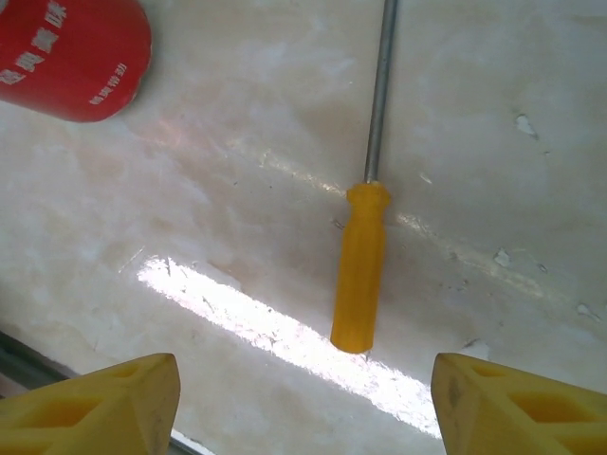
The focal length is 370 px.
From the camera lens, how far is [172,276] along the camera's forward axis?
0.18 meters

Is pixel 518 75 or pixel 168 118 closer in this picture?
pixel 518 75

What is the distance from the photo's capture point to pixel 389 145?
0.16 meters

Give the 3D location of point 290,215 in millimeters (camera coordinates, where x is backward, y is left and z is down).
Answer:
(-166, 6, -7)

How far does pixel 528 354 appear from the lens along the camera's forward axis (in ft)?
0.51

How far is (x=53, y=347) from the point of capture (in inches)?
7.44

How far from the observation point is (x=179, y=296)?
0.18 m

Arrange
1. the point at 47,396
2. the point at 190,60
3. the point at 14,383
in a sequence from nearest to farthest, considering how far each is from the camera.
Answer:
the point at 47,396 < the point at 190,60 < the point at 14,383

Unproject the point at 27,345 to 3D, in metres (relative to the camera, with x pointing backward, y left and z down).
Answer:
(-0.191, 0.143, 0.059)

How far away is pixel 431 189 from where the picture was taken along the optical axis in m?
0.16

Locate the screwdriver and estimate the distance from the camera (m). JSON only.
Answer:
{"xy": [359, 270], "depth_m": 0.147}

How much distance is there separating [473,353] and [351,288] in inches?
2.42

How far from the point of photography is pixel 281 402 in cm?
17.2

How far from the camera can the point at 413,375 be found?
0.16 m

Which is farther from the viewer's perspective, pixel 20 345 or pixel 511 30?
pixel 20 345

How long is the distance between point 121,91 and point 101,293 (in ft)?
0.32

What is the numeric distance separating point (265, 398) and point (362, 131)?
0.423 feet

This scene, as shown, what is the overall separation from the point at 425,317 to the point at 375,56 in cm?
11.3
